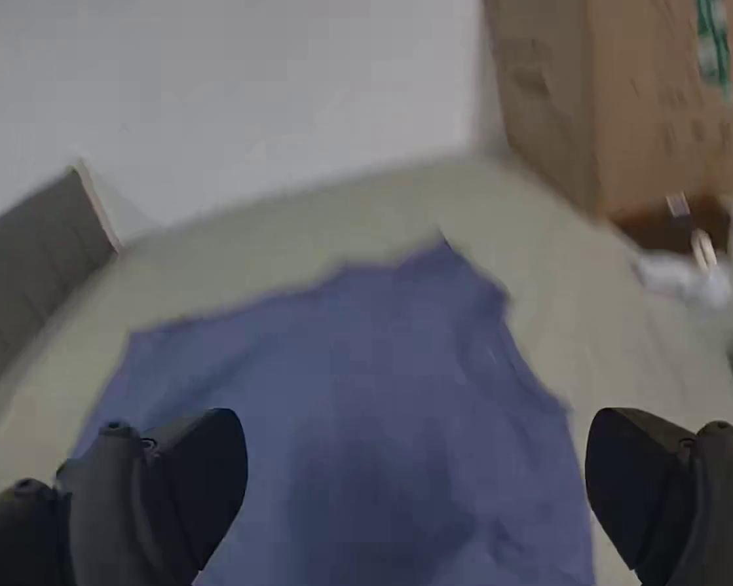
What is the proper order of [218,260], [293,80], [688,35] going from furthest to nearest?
[293,80], [218,260], [688,35]

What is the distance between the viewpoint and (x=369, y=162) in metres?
1.121

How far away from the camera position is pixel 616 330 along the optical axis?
1.265 feet

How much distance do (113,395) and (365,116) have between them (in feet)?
3.182

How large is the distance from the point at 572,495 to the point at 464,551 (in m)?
0.104

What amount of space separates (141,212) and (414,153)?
1.038 m

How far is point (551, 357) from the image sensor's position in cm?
39.1

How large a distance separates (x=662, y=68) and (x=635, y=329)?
431mm

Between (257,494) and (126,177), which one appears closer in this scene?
(257,494)

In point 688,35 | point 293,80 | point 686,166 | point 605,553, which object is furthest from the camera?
point 293,80

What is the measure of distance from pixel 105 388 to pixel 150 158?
904 mm

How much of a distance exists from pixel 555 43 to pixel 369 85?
2.006 feet

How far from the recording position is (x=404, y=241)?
0.711 meters

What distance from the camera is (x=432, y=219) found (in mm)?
753

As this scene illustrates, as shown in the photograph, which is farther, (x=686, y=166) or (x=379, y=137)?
(x=379, y=137)

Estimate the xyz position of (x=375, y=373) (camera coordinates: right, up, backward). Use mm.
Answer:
(10, -99, -451)

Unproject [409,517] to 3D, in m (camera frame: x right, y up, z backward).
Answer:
(0.033, -0.201, -0.295)

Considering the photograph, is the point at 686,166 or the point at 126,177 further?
the point at 126,177

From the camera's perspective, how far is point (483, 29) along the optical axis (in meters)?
0.860

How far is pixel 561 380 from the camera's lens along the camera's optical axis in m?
0.362

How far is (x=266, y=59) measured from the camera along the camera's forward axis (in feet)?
3.103

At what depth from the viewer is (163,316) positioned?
71.8cm

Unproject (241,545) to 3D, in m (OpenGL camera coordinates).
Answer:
(-0.126, -0.244, -0.299)
